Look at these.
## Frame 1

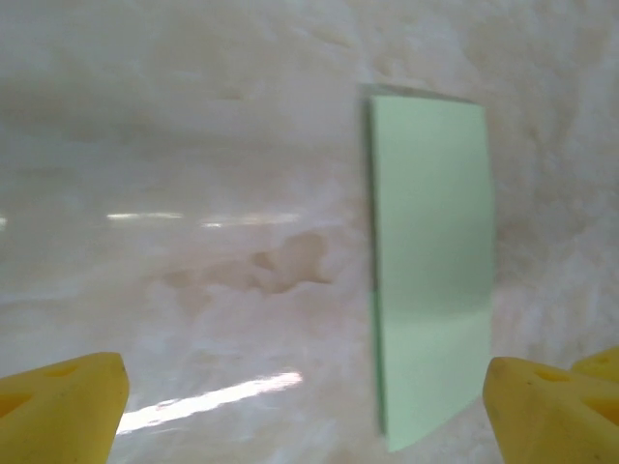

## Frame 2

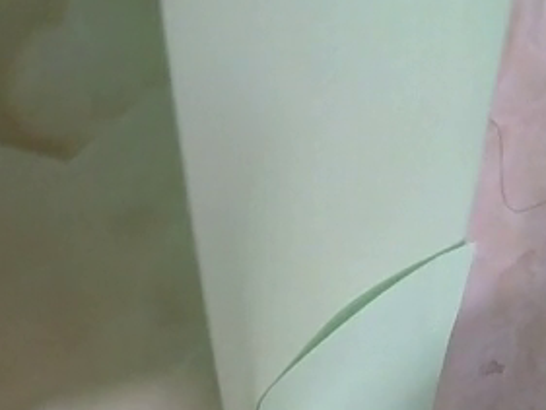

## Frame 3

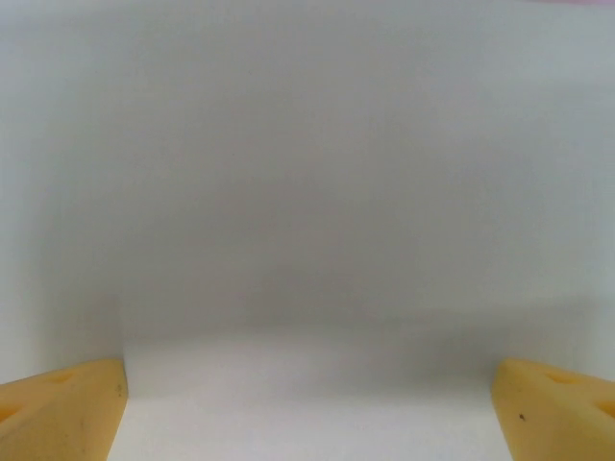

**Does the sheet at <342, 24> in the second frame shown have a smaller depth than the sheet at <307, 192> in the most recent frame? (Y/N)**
N

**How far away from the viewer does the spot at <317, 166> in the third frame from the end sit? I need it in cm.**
17.7

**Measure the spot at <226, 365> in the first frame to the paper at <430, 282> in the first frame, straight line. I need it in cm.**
13.0

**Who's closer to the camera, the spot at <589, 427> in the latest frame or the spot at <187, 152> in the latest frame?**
spot at <589, 427> in the latest frame

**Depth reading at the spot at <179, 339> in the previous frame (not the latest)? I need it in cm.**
10.9

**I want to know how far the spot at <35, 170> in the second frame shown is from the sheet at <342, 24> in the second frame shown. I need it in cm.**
5.0

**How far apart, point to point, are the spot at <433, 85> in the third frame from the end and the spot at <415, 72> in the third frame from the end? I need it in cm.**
1.6

